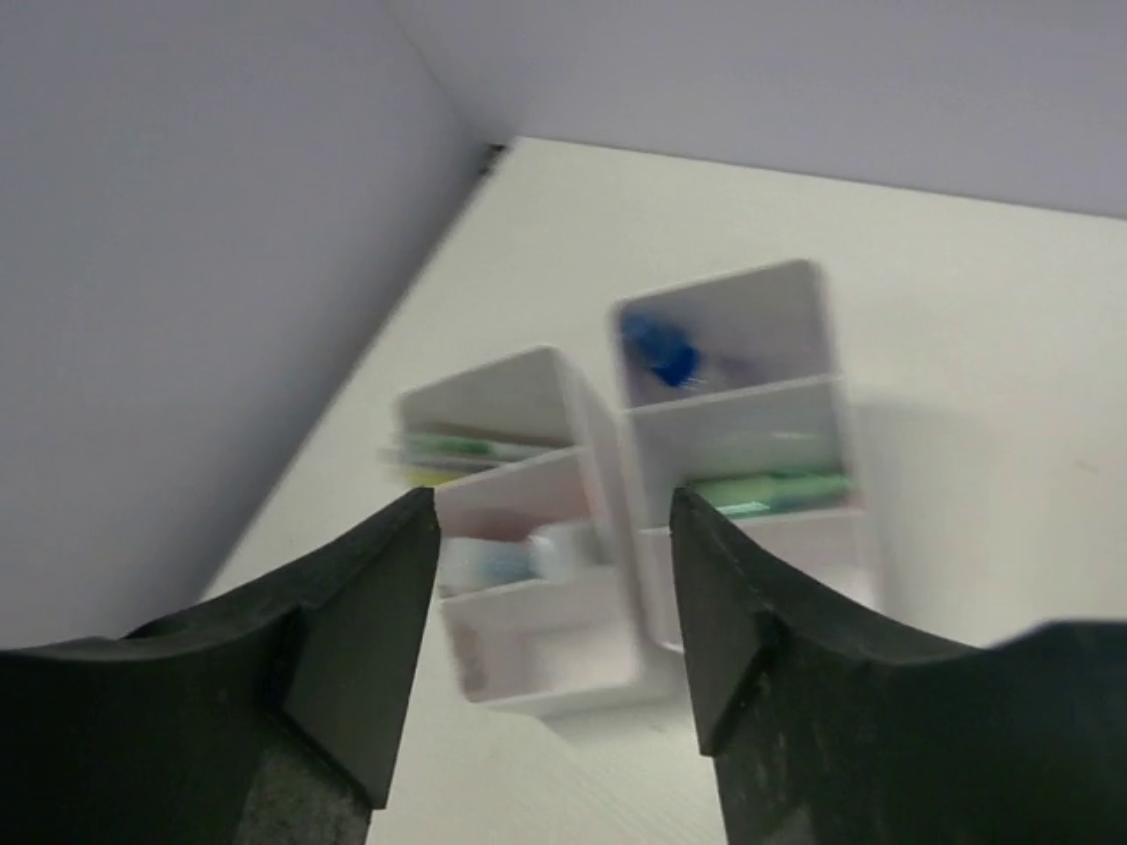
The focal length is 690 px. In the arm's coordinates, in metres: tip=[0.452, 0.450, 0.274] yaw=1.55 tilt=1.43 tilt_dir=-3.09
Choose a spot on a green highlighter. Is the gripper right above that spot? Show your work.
Green highlighter: at (766, 490)
Going straight down, the gripper lands at: (782, 691)
Error right in the image ≈ 0.013 m (measured in the arm's xy plane; from this camera angle, the point appears left of the landing spot)
Error up in the image ≈ 0.091 m
Image right, in the arm's axes = (cos(yaw), sin(yaw)) = (cos(1.55), sin(1.55)) = (0.021, 1.000)
Image up, in the arm's axes = (-sin(yaw), cos(yaw)) = (-1.000, 0.021)
Move = error right × image right + error up × image up = 0.013 × (0.021, 1.000) + 0.091 × (-1.000, 0.021) = (-0.091, 0.015) m
New position = tip + move = (0.452, 0.450) + (-0.091, 0.015) = (0.361, 0.465) m
Distance to move = √((-0.091)² + 0.015²) = 0.092 m
Lined up (within 0.02 m)? 0.092 ≥ 0.02, so no
